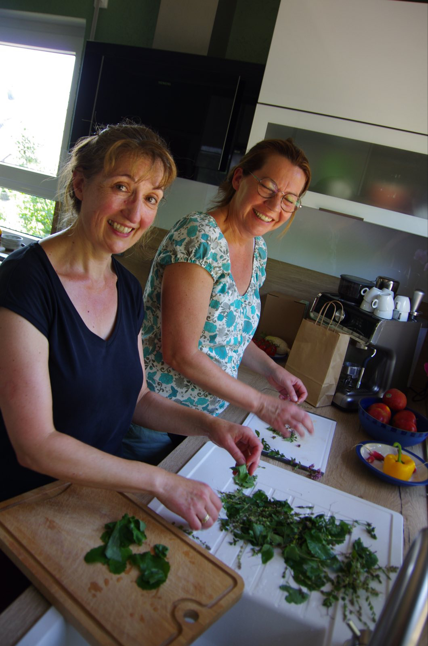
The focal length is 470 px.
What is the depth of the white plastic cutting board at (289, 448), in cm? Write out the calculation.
Endpoints: (243, 423), (332, 444)
Physical span ≈ 25.1 cm
Apparent span = √((332 − 243)² + (444 − 423)²) = 91 px
Distance from the camera = focal length × physical span ÷ apparent span = 470 × 25.1 ÷ 91 = 129.6 cm
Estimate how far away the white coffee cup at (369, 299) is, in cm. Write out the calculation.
Endpoints: (372, 287), (372, 312)
Physical span ≈ 9.6 cm
Apparent span = 312 − 287 = 25 px
Distance from the camera = focal length × physical span ÷ apparent span = 470 × 9.6 ÷ 25 = 180.5 cm
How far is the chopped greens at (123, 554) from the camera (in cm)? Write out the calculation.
Endpoints: (101, 536), (169, 568)
Physical span ≈ 11.7 cm
Apparent span = √((169 − 101)² + (568 − 536)²) = 75 px
Distance from the camera = focal length × physical span ÷ apparent span = 470 × 11.7 ÷ 75 = 73.3 cm
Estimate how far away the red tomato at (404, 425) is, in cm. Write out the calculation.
Endpoints: (393, 422), (416, 428)
Physical span ≈ 7.0 cm
Apparent span = √((416 − 393)² + (428 − 422)²) = 24 px
Distance from the camera = focal length × physical span ÷ apparent span = 470 × 7.0 ÷ 24 = 137.1 cm
